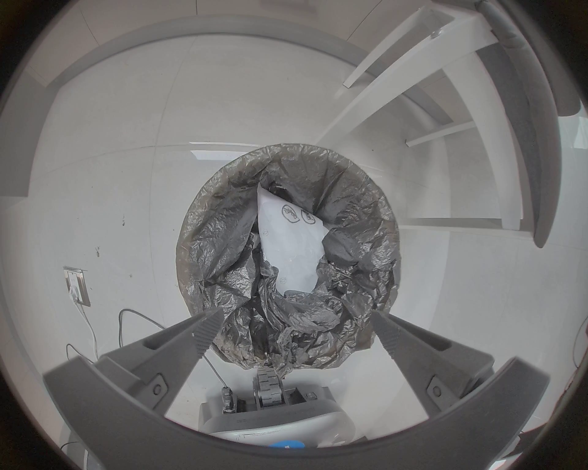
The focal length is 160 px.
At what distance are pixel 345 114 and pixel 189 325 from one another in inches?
10.50

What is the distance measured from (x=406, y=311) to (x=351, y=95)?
36.50 inches

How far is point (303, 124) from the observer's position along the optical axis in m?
0.373

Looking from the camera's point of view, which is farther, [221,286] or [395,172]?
[395,172]

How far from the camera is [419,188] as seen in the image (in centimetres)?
53.9

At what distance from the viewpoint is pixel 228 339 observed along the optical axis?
0.134 m

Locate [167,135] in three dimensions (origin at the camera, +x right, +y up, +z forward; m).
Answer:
(-0.308, 0.243, 0.277)

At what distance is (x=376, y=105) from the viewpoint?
5.55 inches

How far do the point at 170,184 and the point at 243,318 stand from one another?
0.343 metres

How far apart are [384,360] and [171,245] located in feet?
3.218

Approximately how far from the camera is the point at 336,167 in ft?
0.511

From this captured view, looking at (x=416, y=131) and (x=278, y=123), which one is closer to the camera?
(x=278, y=123)

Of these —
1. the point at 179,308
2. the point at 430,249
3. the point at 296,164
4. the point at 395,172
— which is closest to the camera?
the point at 296,164

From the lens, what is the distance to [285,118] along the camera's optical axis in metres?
0.358

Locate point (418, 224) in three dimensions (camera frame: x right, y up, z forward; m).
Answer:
(0.332, 0.029, 0.354)

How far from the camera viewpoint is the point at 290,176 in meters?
0.148

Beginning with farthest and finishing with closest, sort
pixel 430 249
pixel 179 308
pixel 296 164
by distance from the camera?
pixel 430 249
pixel 179 308
pixel 296 164

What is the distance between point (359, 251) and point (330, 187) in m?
0.081

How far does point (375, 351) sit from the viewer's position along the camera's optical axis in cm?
54.2

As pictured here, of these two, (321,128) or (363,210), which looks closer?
(363,210)

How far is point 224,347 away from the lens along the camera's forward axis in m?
0.129

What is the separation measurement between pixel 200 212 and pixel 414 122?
882mm

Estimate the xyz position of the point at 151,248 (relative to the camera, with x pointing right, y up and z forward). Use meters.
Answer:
(-0.338, -0.032, 0.294)
